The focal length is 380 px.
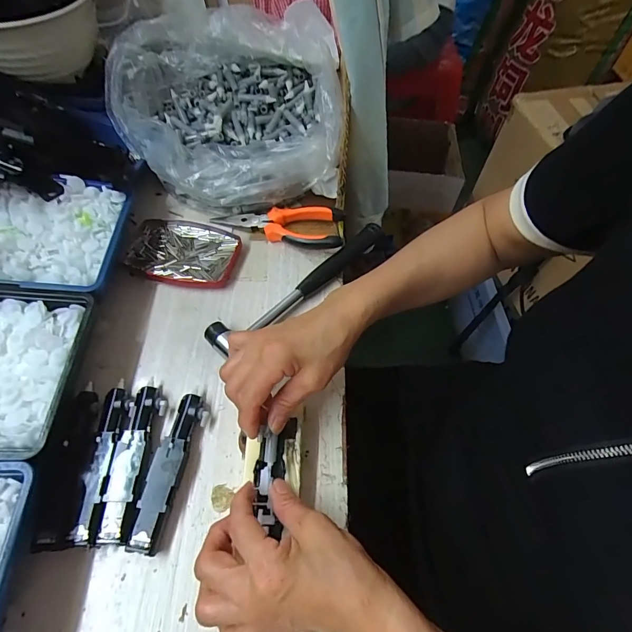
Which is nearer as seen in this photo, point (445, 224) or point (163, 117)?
point (445, 224)

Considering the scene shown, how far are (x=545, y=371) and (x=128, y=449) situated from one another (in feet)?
1.238

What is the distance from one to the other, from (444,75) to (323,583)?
1398 mm

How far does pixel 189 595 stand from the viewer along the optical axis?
0.899 feet

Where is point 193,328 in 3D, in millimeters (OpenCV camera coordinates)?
(-125, 13, 391)

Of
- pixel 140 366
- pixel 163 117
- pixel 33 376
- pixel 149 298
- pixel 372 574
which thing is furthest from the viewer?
pixel 163 117

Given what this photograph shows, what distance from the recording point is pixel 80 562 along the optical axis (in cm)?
28.3

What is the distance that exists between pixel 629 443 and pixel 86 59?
629mm

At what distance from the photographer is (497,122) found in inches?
55.05

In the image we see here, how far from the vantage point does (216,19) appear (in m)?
0.435

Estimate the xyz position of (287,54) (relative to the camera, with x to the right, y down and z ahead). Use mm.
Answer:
(-35, -317, 462)

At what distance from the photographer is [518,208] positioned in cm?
30.3

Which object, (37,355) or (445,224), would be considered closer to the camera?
(37,355)

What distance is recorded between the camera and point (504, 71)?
1331 mm

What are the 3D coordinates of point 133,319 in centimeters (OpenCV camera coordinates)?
(-19.0, 0.4, 39.6)

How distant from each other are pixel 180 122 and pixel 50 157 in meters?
0.160

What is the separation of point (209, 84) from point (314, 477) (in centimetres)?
50.1

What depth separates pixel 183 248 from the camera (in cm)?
44.2

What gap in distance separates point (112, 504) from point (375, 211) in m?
0.493

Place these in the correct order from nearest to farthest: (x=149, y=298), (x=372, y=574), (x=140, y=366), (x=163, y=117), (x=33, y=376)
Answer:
(x=372, y=574) → (x=33, y=376) → (x=140, y=366) → (x=149, y=298) → (x=163, y=117)

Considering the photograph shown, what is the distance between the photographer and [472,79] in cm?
141.8

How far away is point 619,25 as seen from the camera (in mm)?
1099

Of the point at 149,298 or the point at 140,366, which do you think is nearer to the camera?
the point at 140,366
